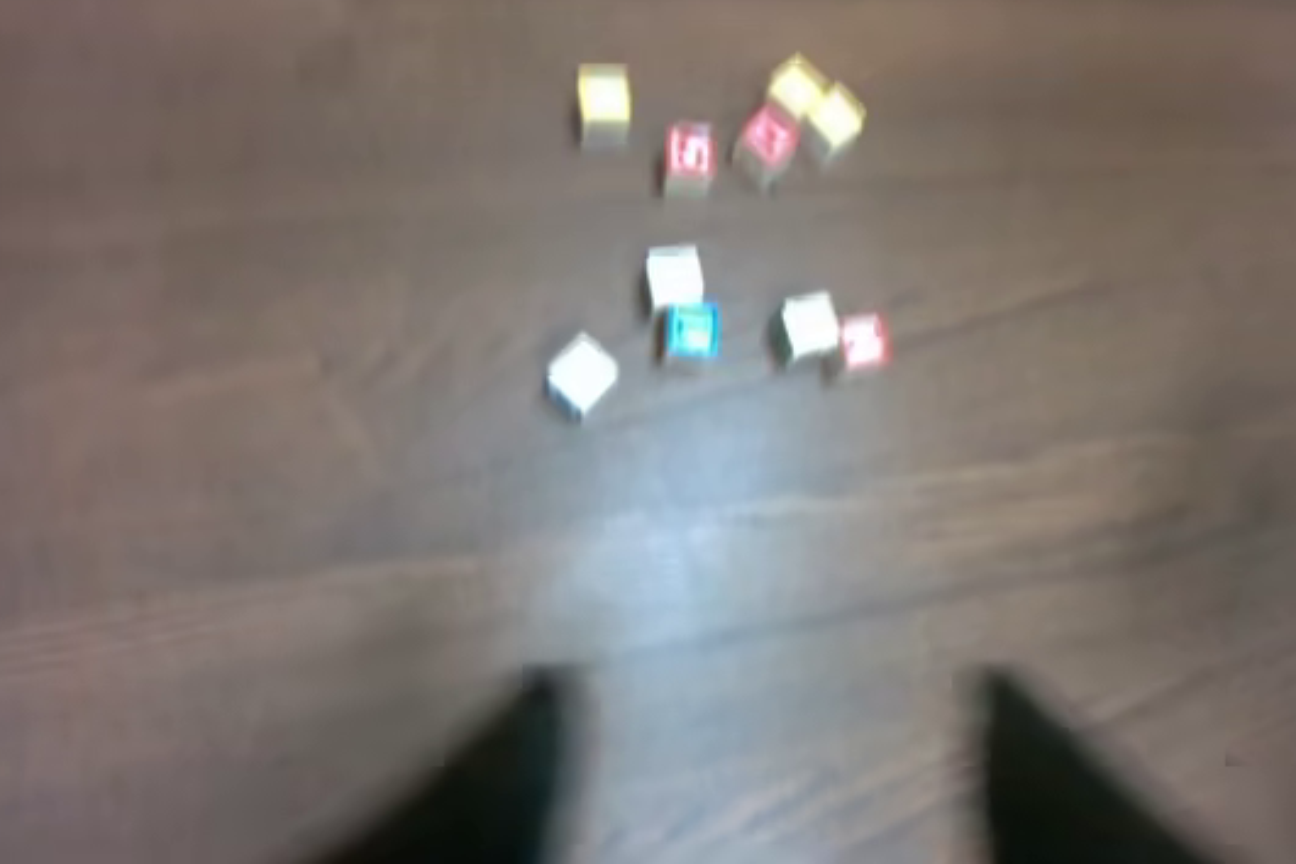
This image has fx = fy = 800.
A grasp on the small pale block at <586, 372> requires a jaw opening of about 39mm.
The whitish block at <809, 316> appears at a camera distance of 493mm.
